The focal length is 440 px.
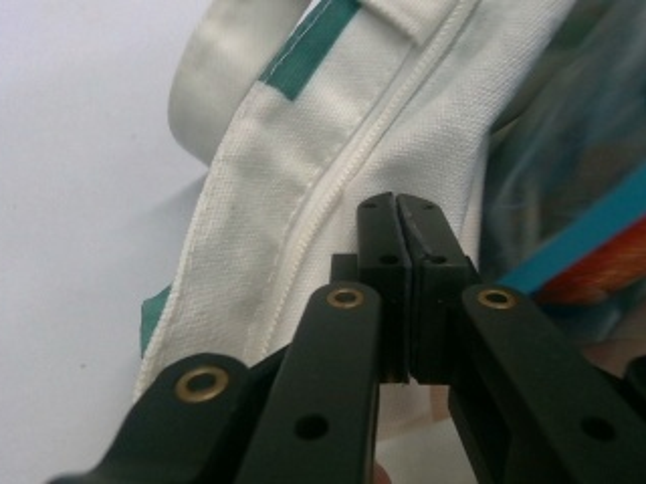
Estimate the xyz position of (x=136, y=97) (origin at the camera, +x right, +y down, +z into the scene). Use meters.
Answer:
(-0.081, -0.064, 0.201)

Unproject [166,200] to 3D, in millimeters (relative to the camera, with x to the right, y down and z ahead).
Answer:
(-61, -16, 180)

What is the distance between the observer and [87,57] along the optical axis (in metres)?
0.21

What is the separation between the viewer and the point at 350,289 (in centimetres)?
7.6

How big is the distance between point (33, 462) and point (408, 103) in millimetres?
152

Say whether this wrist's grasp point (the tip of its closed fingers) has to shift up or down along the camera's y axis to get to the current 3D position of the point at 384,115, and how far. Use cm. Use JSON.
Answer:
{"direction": "up", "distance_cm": 2.8}

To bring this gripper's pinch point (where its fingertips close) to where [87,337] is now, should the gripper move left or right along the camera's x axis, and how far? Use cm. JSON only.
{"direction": "left", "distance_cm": 9.4}

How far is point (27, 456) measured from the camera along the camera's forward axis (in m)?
0.14

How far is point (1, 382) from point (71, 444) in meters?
0.03

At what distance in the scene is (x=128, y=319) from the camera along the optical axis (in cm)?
15.9

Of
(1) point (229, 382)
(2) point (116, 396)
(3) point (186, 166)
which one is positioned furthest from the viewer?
(3) point (186, 166)

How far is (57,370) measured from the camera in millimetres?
151

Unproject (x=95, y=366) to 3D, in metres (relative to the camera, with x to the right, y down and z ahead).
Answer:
(-0.074, 0.041, 0.152)

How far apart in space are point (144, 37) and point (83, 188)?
86 millimetres

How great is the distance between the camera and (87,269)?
16.6 centimetres

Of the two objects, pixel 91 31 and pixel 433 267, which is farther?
pixel 91 31

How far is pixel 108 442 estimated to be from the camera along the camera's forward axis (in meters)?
0.14

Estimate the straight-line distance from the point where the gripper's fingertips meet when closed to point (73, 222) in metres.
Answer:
0.13

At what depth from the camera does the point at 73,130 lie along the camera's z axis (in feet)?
0.63

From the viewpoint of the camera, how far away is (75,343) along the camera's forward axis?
0.506ft

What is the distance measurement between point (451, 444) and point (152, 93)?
190mm

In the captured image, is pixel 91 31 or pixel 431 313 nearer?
pixel 431 313

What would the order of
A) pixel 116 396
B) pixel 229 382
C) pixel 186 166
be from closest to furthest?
pixel 229 382, pixel 116 396, pixel 186 166

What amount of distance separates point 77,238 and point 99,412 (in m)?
0.06

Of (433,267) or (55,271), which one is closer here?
(433,267)

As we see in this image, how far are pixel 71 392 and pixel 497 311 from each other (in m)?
0.14

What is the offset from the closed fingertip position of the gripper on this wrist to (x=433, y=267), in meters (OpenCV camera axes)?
(0.005, 0.009, -0.027)
